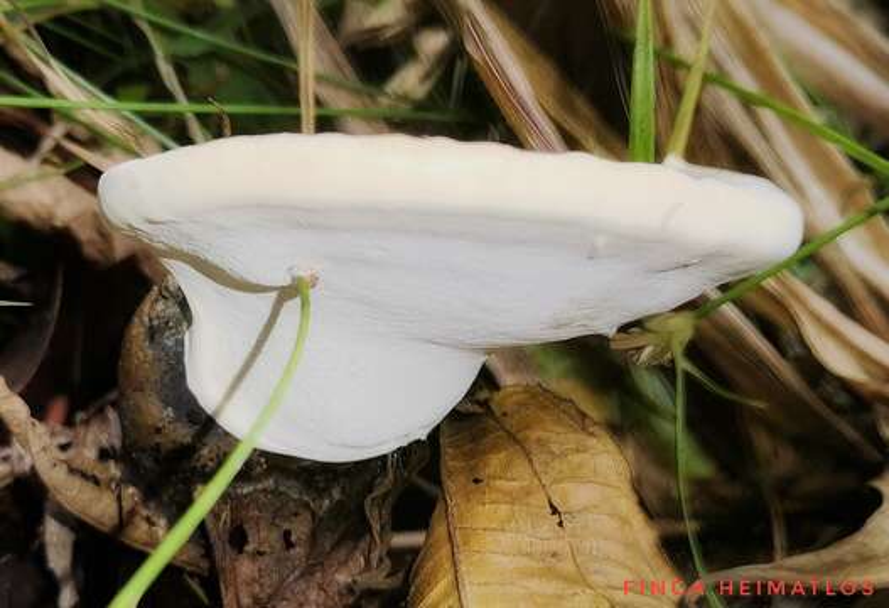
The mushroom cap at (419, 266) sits 15.9 cm from the camera.
